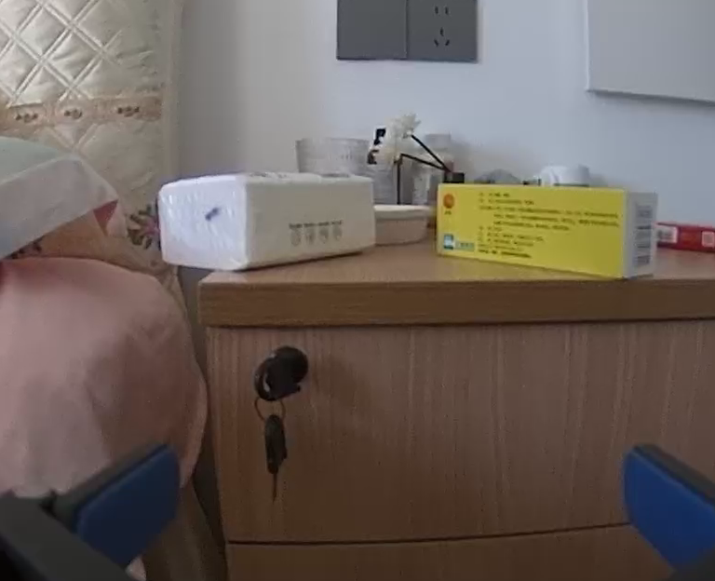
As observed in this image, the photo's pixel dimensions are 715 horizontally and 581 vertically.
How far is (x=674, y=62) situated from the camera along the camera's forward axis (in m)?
0.81

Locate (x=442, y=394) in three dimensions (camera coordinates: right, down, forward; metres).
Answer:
(0.051, 0.063, 0.410)

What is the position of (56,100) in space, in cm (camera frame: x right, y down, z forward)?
(-32.2, -20.0, 66.3)

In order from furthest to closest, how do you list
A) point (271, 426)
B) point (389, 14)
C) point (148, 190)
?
point (389, 14), point (148, 190), point (271, 426)

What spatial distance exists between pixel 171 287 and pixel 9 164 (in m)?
0.30

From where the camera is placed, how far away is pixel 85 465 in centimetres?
36.7

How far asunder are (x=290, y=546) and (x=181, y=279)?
466 millimetres

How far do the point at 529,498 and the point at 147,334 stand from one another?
12.91 inches

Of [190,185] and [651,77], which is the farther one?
[651,77]

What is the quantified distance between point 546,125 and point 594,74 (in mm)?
92

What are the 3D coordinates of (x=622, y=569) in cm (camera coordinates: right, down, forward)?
(18.5, 19.9, 43.5)

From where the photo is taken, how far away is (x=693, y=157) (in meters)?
0.85

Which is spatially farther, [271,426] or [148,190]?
[148,190]

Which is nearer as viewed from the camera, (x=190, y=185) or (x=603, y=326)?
(x=603, y=326)

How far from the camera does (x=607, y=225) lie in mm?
390

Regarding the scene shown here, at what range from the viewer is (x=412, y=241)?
2.004 ft

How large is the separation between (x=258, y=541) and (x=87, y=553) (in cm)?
37.4

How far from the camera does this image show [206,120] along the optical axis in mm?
821

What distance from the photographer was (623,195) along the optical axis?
37.8 cm

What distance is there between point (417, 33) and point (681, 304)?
1.794 feet

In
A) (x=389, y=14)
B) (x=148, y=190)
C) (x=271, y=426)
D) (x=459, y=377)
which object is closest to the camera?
(x=271, y=426)

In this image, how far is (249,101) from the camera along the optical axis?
32.30 inches

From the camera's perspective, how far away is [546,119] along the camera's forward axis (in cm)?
84.0
